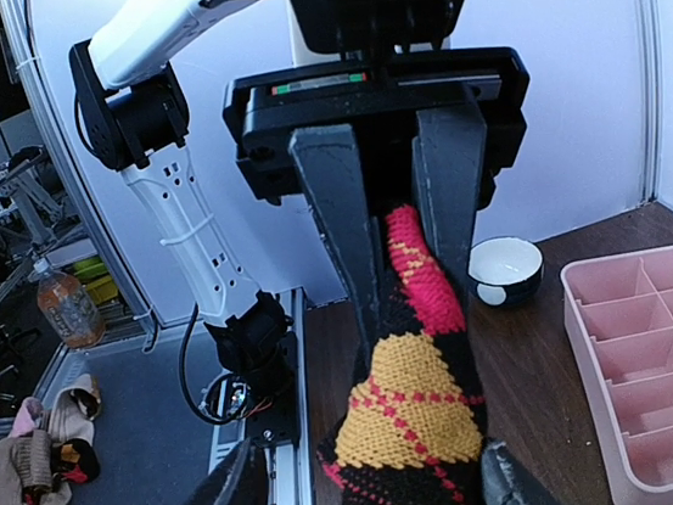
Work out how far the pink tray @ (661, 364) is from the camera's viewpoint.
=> 0.359 m
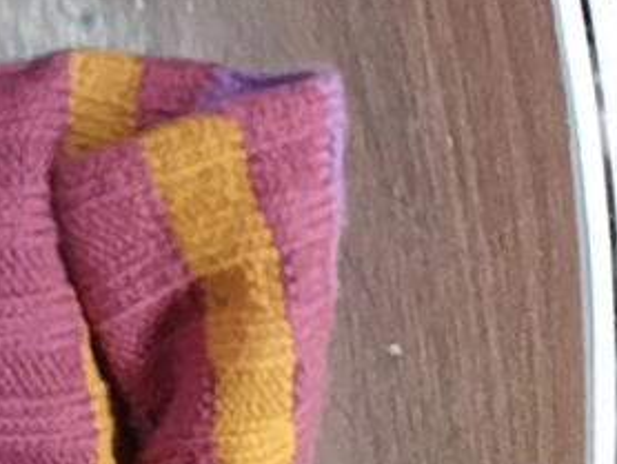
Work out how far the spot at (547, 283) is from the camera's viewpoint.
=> 0.173 m
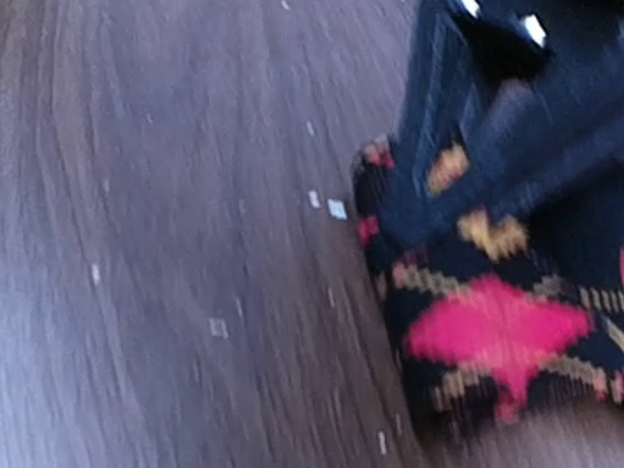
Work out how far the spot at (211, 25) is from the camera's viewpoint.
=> 0.209 m
